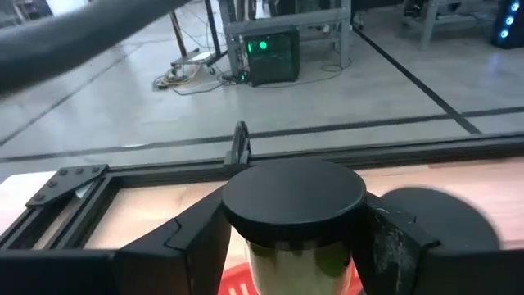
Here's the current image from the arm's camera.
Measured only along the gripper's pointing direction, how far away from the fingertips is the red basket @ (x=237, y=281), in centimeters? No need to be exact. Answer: I'd say 5 centimeters.
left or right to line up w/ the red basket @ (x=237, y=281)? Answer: Easy: left.
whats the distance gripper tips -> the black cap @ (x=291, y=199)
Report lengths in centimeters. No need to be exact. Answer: Roughly 3 centimeters.
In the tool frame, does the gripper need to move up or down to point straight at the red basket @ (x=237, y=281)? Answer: The gripper should go down.
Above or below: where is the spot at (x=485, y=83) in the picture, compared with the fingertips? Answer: The spot at (x=485, y=83) appears above the fingertips in the picture.
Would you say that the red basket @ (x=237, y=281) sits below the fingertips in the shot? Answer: Yes.
